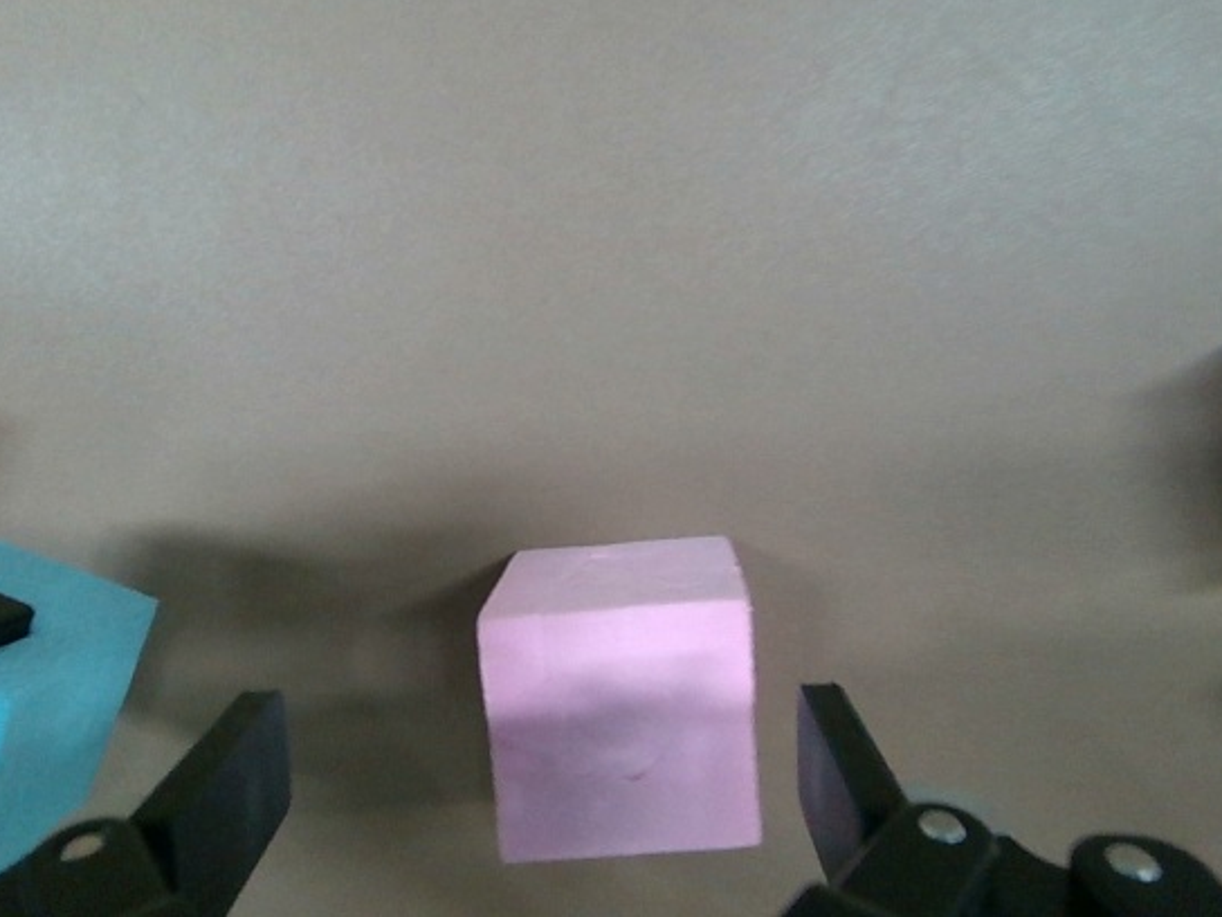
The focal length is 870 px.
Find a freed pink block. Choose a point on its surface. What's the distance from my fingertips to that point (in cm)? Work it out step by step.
Where the fingertips would meet: at (545, 697), depth ≈ 16.4 cm
Freed pink block: at (614, 648), depth ≈ 18.6 cm
Ahead = object depth − fingertip depth = 18.6 − 16.4 = 2.2 cm
Right of the fingertips ≈ 1.3 cm
Down from the fingertips ≈ -0.3 cm
Distance = √(ahead² + right² + down²) = √(2.2² + 1.3² + (-0.3)²) = 2.6 cm
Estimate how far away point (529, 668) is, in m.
0.19
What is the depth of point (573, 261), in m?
0.25
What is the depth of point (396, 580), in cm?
26.1
